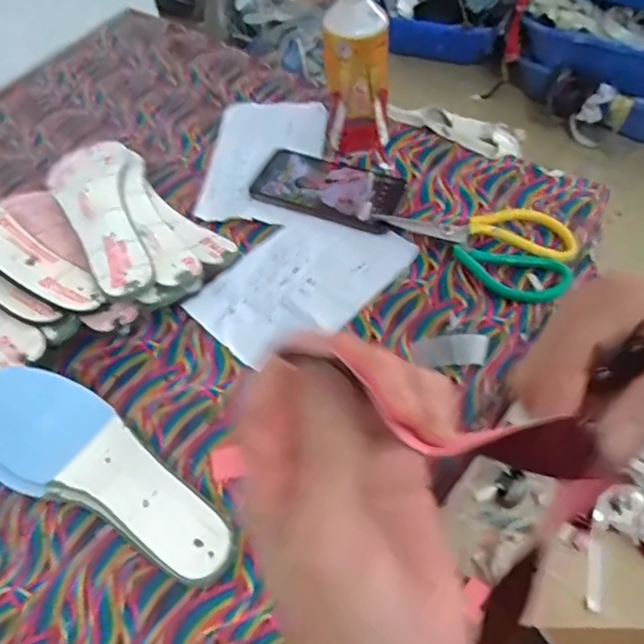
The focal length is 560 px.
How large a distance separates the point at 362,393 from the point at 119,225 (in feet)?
1.371

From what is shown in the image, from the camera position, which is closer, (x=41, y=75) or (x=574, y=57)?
(x=41, y=75)

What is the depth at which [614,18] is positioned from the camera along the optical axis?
4.850ft

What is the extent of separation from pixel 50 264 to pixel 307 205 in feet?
0.838

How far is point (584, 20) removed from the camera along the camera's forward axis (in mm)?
1504

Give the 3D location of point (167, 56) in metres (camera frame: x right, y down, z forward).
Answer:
(-0.219, -0.376, 0.797)

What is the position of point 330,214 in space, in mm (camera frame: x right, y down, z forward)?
(8, -113, 589)

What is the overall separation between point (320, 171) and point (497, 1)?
4.962 feet

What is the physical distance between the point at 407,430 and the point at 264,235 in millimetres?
440

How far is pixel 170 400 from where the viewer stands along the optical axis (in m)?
0.484

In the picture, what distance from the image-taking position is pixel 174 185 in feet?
2.085

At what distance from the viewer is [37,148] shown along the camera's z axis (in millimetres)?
700

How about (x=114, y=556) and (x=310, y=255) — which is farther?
(x=310, y=255)

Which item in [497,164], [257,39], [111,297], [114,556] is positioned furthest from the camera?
[257,39]

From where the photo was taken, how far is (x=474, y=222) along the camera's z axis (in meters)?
0.559

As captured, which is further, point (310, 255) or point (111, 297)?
point (310, 255)

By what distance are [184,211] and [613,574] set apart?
98.5 cm

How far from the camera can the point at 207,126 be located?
70.3 cm

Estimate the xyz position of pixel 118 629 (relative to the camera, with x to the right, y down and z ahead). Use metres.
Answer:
(-0.140, 0.212, 0.387)

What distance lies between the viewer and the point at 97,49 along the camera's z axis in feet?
2.694

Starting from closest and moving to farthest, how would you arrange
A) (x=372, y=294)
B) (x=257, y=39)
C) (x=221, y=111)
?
1. (x=372, y=294)
2. (x=221, y=111)
3. (x=257, y=39)

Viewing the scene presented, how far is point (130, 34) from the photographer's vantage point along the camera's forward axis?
0.844 meters

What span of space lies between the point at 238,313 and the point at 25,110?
470 millimetres
